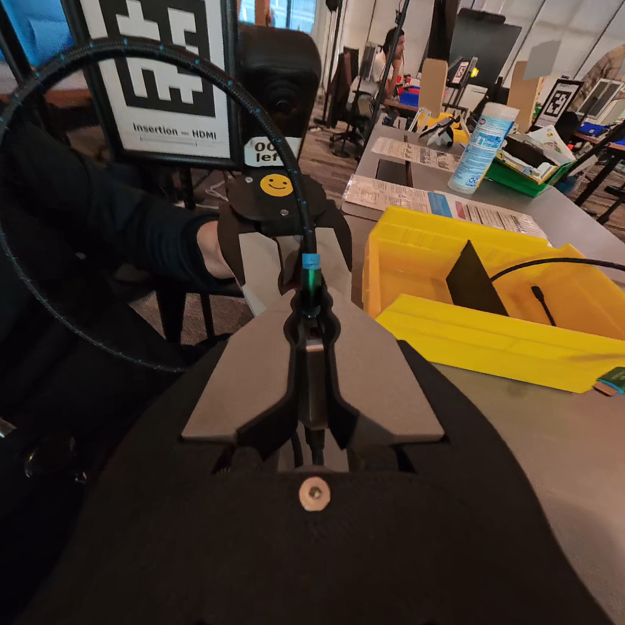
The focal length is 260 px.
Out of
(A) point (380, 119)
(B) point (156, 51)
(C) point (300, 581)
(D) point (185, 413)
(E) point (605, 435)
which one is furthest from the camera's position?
(A) point (380, 119)

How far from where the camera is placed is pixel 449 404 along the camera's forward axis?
0.072m

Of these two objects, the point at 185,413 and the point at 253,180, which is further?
the point at 253,180

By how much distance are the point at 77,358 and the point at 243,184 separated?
0.230m

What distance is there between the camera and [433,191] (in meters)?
0.785

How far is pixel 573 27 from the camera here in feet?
15.779

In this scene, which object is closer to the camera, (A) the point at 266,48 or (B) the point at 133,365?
(A) the point at 266,48

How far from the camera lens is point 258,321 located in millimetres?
104

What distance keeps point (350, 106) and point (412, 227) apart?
4.080m

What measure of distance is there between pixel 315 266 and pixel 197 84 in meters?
0.556

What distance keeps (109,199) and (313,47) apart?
1.007 ft

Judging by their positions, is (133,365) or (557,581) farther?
(133,365)

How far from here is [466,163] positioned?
2.518ft

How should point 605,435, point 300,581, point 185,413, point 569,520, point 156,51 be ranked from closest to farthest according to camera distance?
point 300,581, point 185,413, point 156,51, point 569,520, point 605,435

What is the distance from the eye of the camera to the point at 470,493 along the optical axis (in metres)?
0.053

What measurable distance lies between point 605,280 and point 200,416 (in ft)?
1.588

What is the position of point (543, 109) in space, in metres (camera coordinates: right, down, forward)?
(1.849, -1.625, 2.113)

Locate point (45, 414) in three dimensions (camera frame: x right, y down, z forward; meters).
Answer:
(-0.221, 0.085, 0.218)

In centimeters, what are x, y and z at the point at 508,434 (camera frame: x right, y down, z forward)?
(20.6, 12.9, 27.6)

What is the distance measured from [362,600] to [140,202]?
1.407ft

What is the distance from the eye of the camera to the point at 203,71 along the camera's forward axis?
3.73 inches

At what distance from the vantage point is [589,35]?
15.684 ft

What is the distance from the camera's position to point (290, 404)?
2.84 inches
